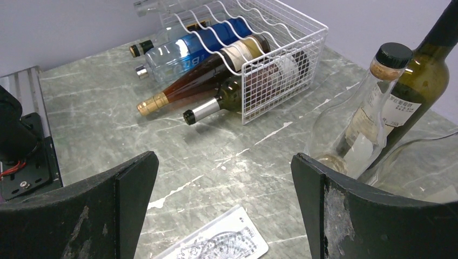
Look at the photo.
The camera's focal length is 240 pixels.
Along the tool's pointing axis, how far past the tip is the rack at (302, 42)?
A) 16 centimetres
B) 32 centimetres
B) 32 centimetres
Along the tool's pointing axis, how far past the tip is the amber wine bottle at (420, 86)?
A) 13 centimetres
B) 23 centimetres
A) 13 centimetres
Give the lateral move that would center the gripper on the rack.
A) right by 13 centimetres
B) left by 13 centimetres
A) right by 13 centimetres
